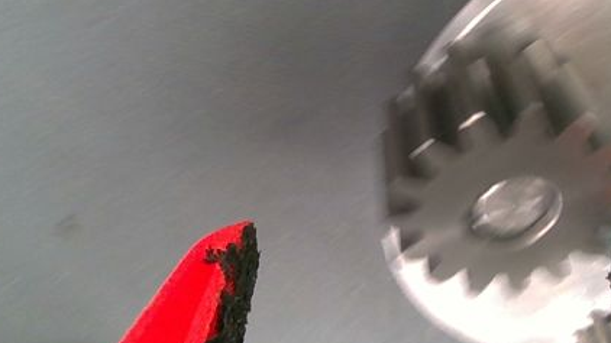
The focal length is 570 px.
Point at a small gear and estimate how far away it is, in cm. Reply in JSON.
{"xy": [507, 183], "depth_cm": 10.5}
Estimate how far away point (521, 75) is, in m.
0.103
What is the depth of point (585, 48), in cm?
11.0
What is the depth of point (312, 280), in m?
0.151
